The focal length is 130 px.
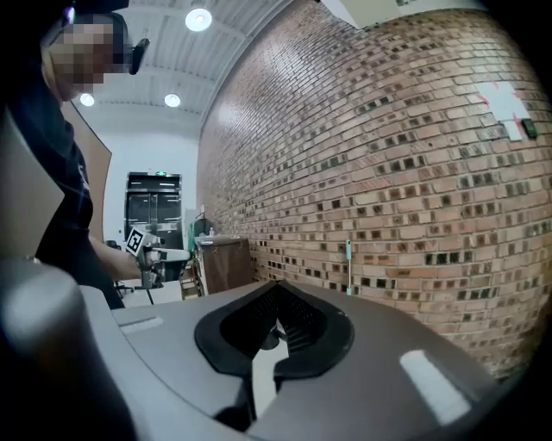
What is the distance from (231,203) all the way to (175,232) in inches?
146.00

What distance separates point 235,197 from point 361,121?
154.2 cm

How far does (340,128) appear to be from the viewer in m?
0.627

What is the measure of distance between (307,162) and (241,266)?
1007mm

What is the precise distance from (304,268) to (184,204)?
4.895 meters

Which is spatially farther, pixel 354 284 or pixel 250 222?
pixel 250 222

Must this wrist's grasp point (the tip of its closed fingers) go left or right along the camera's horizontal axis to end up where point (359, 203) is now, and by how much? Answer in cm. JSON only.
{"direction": "right", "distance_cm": 41.8}

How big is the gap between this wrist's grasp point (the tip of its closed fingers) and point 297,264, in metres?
0.862

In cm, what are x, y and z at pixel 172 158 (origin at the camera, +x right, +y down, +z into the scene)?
(-399.9, -227.9, 392.2)

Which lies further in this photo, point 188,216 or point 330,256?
point 188,216

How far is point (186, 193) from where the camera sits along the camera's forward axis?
418.0 cm

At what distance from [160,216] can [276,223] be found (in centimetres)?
480.6

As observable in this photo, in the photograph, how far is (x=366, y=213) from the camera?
56.8 cm

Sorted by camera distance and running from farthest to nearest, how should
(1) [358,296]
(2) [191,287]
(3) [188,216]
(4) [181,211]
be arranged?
(4) [181,211], (3) [188,216], (2) [191,287], (1) [358,296]

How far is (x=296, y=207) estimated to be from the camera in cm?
90.5

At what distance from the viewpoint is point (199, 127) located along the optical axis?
4.545m

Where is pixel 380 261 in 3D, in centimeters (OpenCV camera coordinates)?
(49.4, 20.6, 51.1)

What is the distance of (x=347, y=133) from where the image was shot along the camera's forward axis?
60.2cm

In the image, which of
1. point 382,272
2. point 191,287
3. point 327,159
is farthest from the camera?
point 191,287

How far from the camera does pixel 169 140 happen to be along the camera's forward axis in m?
3.806

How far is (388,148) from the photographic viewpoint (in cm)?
46.0

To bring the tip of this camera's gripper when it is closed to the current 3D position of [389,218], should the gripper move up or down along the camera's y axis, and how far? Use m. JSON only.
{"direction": "up", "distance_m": 0.053}

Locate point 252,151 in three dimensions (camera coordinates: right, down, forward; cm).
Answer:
(-28.0, -74.3, 132.8)

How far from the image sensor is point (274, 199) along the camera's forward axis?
1073 mm

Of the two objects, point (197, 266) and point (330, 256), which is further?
point (197, 266)

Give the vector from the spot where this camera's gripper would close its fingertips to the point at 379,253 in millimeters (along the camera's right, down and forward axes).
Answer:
(491, 116, 412)

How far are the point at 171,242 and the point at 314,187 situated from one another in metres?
5.039
